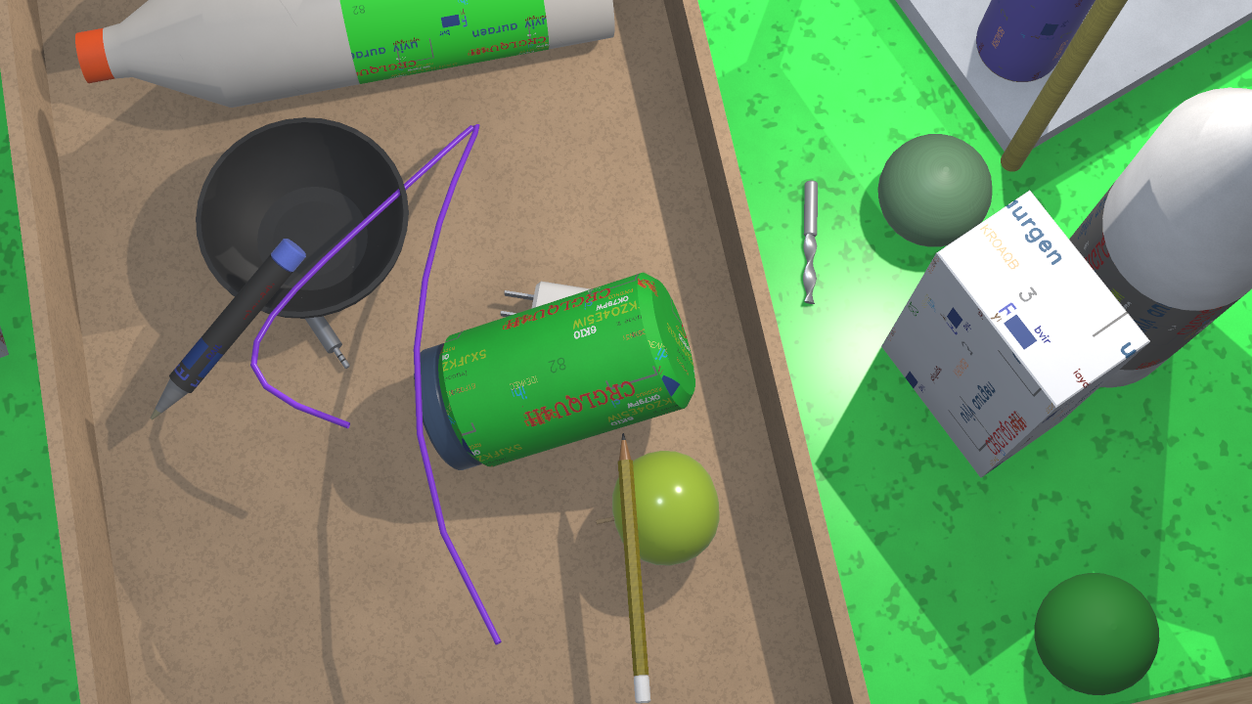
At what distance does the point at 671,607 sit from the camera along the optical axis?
99.1cm

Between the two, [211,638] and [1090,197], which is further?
[1090,197]

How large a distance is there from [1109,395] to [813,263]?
0.630 ft

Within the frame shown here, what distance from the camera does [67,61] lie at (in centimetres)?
107.5

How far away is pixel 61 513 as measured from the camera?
926 mm

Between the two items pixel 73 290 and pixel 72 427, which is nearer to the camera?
pixel 72 427

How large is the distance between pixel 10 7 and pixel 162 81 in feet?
0.314

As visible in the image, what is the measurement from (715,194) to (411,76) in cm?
20.5

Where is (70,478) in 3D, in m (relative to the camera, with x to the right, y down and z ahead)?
(-0.298, 0.068, 0.936)

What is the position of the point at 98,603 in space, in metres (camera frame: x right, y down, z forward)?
(-0.285, 0.136, 0.941)

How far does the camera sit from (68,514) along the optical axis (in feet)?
3.038

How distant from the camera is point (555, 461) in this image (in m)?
1.013

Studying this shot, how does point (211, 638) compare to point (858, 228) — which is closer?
point (211, 638)

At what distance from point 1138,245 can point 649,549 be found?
0.992 ft

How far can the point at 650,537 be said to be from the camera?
3.108 feet

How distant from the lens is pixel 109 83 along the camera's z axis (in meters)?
1.071

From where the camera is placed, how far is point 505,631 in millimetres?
986

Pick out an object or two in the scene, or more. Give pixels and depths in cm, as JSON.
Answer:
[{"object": "plug", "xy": [327, 337], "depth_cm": 102.0}]
